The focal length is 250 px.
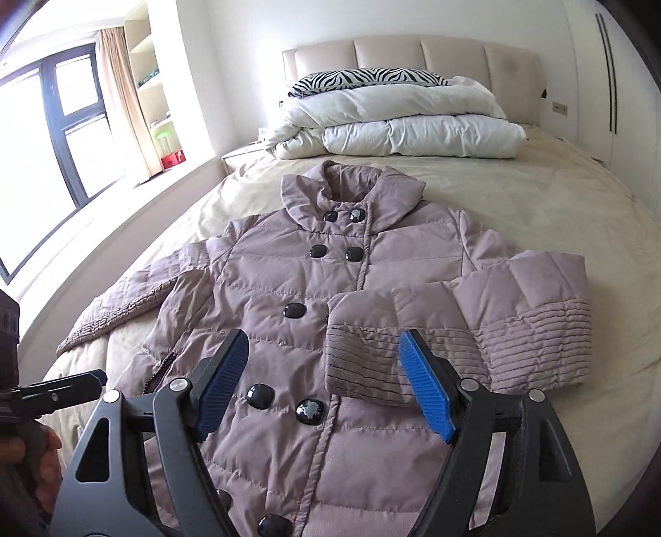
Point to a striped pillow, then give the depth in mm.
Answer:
[364, 79], 704 mm

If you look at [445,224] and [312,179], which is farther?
[312,179]

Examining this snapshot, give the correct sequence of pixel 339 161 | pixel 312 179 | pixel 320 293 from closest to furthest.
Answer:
pixel 320 293
pixel 312 179
pixel 339 161

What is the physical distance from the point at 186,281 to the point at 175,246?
228 mm

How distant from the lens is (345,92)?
0.74 metres

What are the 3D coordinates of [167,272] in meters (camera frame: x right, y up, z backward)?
(-0.285, -0.011, -0.410)

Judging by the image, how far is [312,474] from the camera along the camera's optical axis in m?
0.14

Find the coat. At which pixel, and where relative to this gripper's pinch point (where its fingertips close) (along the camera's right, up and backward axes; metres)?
(289, 298), offset (-0.040, -0.001, -0.170)

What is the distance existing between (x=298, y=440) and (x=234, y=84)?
98.55 inches

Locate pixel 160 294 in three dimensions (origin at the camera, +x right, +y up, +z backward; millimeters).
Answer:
(-254, -45, -341)

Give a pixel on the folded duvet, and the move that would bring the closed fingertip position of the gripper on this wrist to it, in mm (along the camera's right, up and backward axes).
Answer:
(405, 128), offset (271, 489, -597)

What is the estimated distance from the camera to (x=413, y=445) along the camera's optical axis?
0.15 metres

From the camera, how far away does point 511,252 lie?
280 millimetres

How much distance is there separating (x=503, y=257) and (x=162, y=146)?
9.297ft

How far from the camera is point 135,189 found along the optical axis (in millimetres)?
1599

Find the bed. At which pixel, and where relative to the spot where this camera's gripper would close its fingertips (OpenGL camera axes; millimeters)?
(517, 198), offset (417, 181, -292)

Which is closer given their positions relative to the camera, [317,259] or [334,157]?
[317,259]

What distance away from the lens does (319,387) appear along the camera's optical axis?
0.21 m

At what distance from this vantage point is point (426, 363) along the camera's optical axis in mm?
86

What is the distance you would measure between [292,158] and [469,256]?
799 mm

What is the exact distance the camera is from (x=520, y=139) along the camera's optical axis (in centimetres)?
58.7
